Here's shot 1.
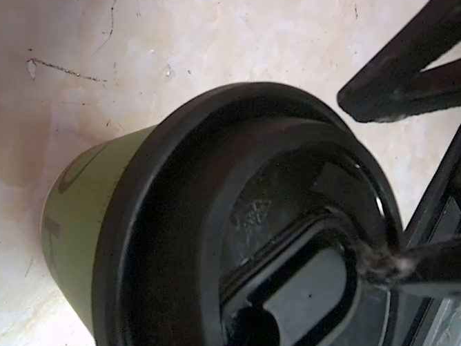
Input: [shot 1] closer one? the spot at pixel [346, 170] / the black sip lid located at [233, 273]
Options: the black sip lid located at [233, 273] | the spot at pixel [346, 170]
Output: the black sip lid located at [233, 273]
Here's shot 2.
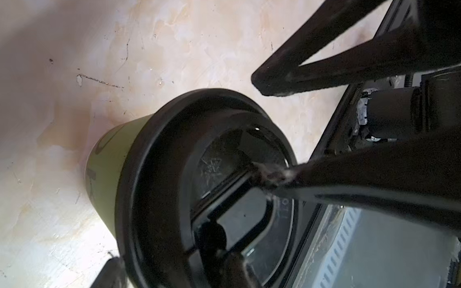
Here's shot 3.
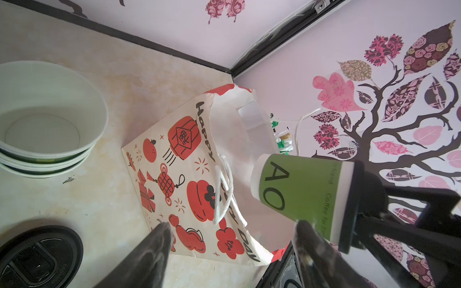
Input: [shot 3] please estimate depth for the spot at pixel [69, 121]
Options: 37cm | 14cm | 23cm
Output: 23cm
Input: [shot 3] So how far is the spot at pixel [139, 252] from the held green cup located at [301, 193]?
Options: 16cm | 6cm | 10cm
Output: 16cm
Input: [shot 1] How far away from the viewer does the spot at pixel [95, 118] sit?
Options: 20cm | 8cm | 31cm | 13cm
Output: 20cm
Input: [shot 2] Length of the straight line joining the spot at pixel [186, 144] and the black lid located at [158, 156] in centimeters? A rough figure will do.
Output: 1cm
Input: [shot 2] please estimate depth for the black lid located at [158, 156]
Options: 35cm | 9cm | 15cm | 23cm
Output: 9cm
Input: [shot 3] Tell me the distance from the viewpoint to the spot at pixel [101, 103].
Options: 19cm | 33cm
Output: 19cm
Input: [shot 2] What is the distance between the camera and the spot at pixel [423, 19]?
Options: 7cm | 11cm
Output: 11cm
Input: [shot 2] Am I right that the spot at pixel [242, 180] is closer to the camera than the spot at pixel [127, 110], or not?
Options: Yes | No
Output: Yes
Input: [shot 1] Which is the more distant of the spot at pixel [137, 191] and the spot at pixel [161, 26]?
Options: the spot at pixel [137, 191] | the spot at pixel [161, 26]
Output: the spot at pixel [161, 26]
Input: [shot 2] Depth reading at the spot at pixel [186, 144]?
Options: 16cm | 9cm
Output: 9cm
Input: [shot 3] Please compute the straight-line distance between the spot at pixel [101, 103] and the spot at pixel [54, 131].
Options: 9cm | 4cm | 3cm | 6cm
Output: 9cm
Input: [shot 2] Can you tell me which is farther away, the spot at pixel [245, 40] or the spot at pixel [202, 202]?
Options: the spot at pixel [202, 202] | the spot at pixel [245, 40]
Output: the spot at pixel [245, 40]
